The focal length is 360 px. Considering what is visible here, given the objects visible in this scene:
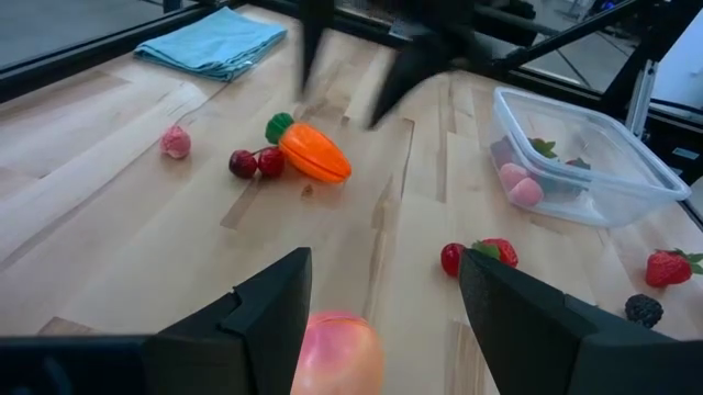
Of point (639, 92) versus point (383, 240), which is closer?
point (383, 240)

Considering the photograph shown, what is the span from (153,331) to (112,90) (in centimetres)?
30.0

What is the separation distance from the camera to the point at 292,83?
496 mm

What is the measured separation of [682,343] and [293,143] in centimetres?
31.7

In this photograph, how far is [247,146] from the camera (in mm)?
365

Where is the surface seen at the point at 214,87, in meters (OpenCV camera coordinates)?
(-0.173, -0.141, 0.439)

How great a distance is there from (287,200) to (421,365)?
6.87 inches

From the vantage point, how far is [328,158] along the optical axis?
0.336 meters

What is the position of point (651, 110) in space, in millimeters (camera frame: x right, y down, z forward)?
(536, -164, 634)

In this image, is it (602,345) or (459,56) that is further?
(459,56)

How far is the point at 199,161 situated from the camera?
0.331 metres

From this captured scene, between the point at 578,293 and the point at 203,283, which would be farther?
the point at 578,293

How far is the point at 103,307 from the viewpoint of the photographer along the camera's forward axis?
215 mm

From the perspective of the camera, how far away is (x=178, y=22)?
545 millimetres

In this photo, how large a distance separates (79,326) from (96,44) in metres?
0.365

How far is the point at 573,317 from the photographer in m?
0.064

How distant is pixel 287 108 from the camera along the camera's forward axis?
0.443 meters
